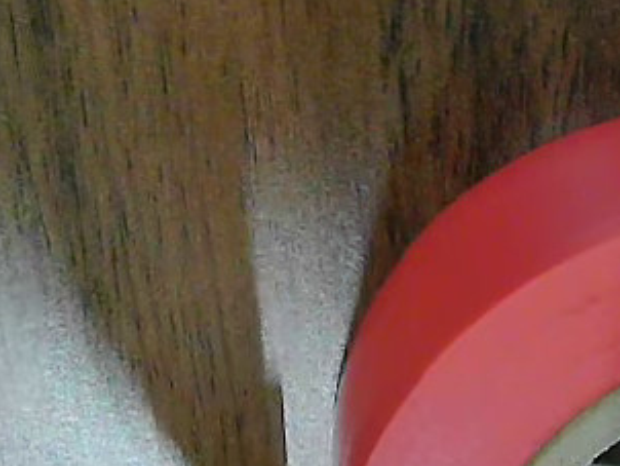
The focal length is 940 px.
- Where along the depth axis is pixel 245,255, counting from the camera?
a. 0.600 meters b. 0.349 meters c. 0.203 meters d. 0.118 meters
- d.
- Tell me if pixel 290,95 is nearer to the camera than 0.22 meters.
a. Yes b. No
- a.
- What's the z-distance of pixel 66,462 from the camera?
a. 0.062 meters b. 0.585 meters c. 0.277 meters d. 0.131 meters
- d.
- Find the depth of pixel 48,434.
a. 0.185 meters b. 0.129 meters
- b.
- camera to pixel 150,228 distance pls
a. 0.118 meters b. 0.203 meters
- a.
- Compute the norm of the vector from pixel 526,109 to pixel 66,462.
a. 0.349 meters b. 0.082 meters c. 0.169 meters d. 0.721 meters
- b.
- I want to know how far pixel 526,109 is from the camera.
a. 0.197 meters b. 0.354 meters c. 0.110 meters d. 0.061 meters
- c.
